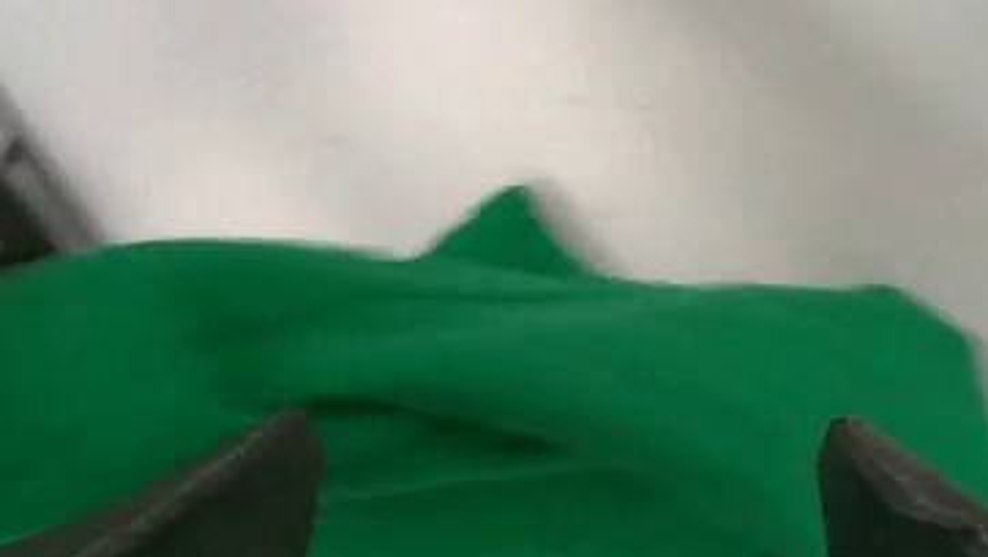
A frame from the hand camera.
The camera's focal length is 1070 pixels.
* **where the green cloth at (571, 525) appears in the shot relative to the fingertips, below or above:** below
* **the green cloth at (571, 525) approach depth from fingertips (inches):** 4.1
